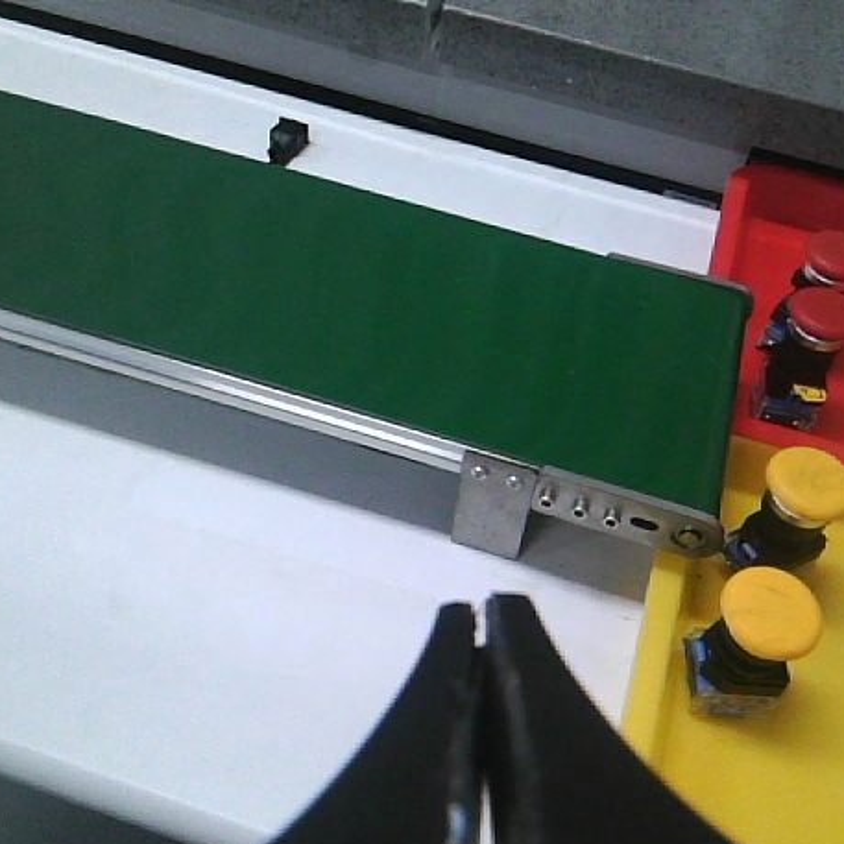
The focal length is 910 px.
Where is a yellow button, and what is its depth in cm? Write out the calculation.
Pixel: (771, 610)
Edge pixels: (723, 614), (820, 614)
Apparent span = 820 − 723 = 97 px
True span ≈ 3.7 cm
Depth = focal length × true span / apparent span = 910 × 3.7 / 97 = 34.7 cm
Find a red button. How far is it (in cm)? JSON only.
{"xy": [824, 313], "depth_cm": 45.9}
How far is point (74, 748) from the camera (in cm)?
35.7
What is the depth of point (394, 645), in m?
0.40
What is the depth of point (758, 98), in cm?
56.6
